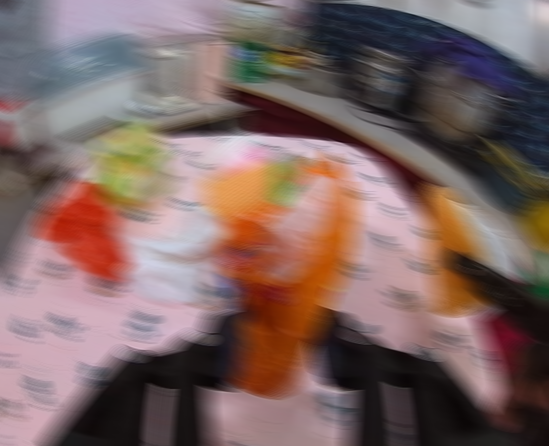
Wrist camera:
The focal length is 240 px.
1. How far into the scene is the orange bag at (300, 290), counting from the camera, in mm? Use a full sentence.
The camera sees the orange bag at (300, 290) at a depth of 79 mm.
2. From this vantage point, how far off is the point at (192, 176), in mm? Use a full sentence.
Looking through the camera, the point at (192, 176) is about 366 mm away.
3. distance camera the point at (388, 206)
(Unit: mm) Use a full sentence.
From where the picture was taken, the point at (388, 206) is about 368 mm away.
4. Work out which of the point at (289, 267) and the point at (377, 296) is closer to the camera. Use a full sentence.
Of the point at (289, 267) and the point at (377, 296), the camera is closer to the point at (289, 267).
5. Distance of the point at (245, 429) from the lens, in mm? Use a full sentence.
Relative to the camera, the point at (245, 429) sits at a depth of 131 mm.
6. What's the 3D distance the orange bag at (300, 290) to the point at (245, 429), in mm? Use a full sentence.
In the real scene, the orange bag at (300, 290) and the point at (245, 429) are separated by 152 mm, point to point.
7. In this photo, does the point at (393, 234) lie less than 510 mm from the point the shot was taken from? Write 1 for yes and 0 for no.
1
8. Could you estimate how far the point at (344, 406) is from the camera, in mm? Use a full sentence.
Judging by eye, the point at (344, 406) is 150 mm from the camera.
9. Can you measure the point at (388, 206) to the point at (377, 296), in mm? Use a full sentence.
distance from the point at (388, 206) to the point at (377, 296) is roughly 186 mm
